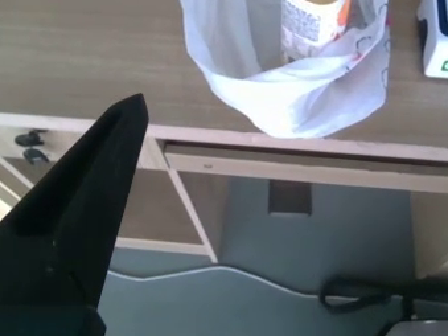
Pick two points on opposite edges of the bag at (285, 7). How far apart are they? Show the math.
Actual size ≈ 22.1 cm
Edges: (183, 7), (386, 7)
Size in the image = 386 - 183 = 203 px
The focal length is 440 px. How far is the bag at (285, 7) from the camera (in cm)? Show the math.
Depth = focal length × actual size / size in the image = 440 × 22.1 / 203 = 47.9 cm
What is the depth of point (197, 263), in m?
1.089
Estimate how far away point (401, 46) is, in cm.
54.3
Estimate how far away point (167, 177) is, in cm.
109.0
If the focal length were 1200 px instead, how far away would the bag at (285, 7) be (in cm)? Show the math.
Depth = focal length × actual size / size in the image = 1200 × 22.1 / 203 = 130.6 cm
